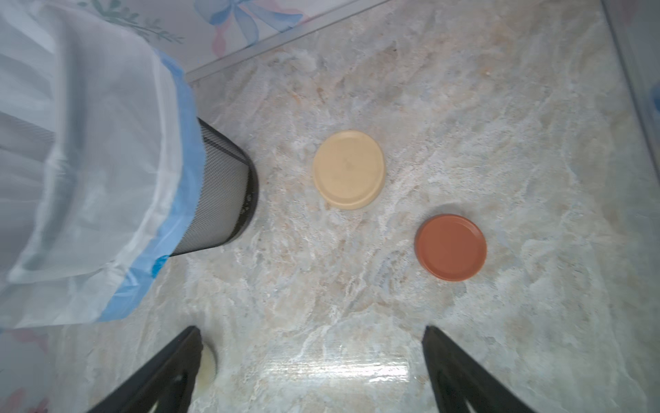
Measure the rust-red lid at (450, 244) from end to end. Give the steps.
True span ≈ 8.2 cm
Edges: (441, 278), (460, 215)
Span in pixels = √((460 - 441)² + (278 - 215)²) = 66 px
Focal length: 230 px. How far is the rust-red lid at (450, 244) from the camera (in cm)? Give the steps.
Distance from the camera = focal length × true span / span in pixels = 230 × 8.2 / 66 = 28.6 cm
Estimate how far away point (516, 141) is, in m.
0.310
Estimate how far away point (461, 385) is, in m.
0.072
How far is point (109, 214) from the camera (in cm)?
17.6
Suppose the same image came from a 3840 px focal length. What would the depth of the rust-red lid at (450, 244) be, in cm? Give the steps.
Distance from the camera = focal length × true span / span in pixels = 3840 × 8.2 / 66 = 477.1 cm
